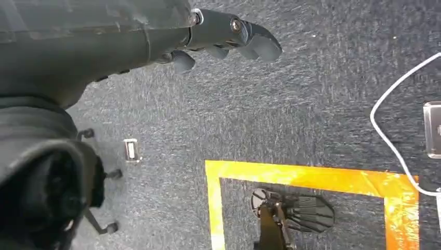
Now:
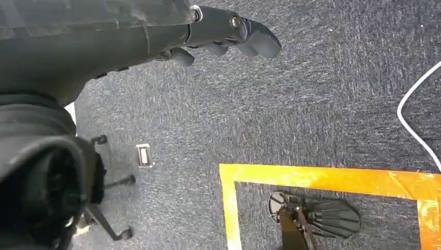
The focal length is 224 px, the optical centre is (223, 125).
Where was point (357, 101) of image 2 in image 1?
[335, 105]
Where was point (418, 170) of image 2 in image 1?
[386, 170]
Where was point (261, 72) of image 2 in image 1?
[248, 72]
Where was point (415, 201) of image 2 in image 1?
[382, 198]
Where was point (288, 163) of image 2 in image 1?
[271, 161]
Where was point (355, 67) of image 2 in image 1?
[335, 73]
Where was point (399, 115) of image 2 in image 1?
[372, 119]
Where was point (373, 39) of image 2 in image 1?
[352, 47]
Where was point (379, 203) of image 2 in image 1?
[352, 200]
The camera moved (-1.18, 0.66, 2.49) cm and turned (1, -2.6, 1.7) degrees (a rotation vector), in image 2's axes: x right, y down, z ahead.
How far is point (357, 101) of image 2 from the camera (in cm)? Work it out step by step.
Same point in image 1: (335, 105)
Lens distortion: small
Without the rotation = (335, 105) rotated by (-1, 2.6, -1.7) degrees = (347, 105)
Shift in x = 347 - 357 = -10 px
Pixels from centre = 347 - 223 = 124 px
Depth = (focal length * move right - pixels from centre * move ahead) / shift = (224 * (-1.18) - 124 * 2.49) / (-10) = (-264.32 - 308.76) / (-10) = -573.08 / (-10) = 57.3 cm
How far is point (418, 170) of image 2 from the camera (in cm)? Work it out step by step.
Same point in image 1: (386, 170)
Lens distortion: small
Without the rotation = (386, 170) rotated by (-1, 2.6, -1.7) degrees = (404, 171)
Shift in x = 404 - 418 = -14 px
Pixels from centre = 404 - 223 = 181 px
Depth = (focal length * move right - pixels from centre * move ahead) / shift = (224 * (-1.18) - 181 * 2.49) / (-14) = (-264.32 - 450.69) / (-14) = -715.01 / (-14) = 51.1 cm
